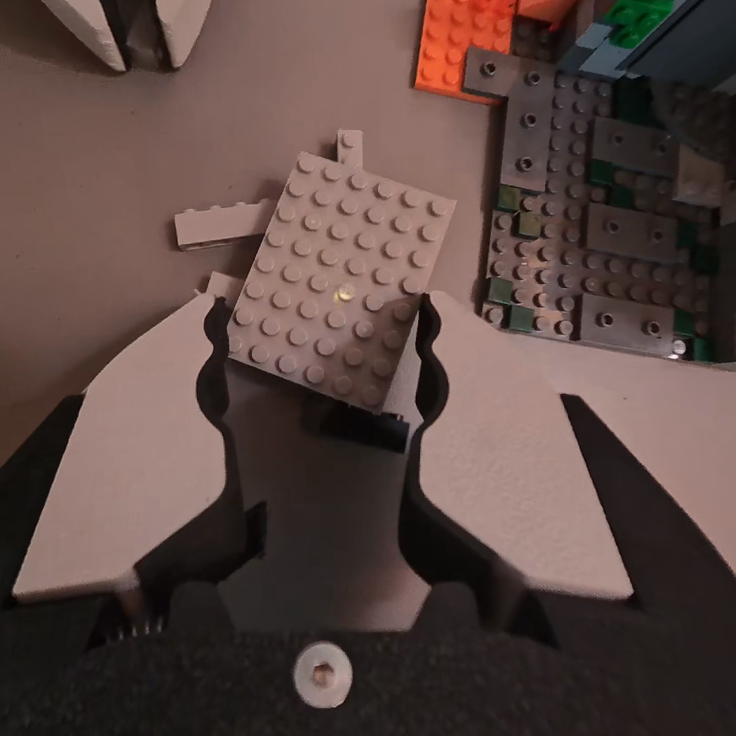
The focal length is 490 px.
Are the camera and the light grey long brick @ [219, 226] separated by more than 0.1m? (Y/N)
Y.
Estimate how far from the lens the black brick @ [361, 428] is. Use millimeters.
Around 153mm.
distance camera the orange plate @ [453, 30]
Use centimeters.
Around 16.7cm.
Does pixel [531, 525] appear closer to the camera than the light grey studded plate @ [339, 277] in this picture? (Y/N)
Y.
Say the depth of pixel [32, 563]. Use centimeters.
Around 6.2cm.
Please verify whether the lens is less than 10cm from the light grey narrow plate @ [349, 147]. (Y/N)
N.
